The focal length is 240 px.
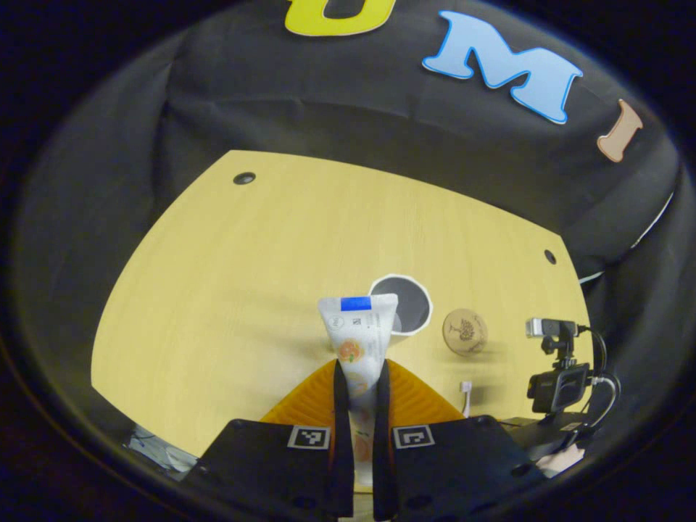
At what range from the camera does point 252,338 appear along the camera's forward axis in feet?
1.079

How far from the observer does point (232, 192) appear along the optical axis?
52.8cm

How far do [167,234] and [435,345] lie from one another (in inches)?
24.55

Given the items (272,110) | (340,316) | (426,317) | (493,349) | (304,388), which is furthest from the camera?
(272,110)

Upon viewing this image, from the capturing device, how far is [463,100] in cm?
40.5

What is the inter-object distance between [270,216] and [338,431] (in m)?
0.491

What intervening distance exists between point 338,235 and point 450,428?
0.443 m

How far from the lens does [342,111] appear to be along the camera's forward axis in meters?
0.526

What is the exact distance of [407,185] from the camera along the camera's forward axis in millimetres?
629

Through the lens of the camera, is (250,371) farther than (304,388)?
Yes

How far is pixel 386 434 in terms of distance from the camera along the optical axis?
2.66 inches

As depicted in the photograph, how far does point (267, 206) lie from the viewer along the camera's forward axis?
50.8 centimetres

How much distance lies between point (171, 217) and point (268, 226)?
0.913 ft

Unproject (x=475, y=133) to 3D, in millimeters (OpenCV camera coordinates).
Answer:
(342, -402, 471)

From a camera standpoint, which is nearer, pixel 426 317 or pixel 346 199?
pixel 426 317

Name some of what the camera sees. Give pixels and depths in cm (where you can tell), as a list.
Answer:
- desktop (246,290): 37.8 cm
- stand (560,371)
- cup (409,304): 32.1 cm
- toothpaste (359,340): 12.6 cm
- round coaster (465,331): 37.5 cm

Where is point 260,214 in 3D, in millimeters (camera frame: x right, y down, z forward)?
(-199, -120, 491)

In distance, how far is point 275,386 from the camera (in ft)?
0.945
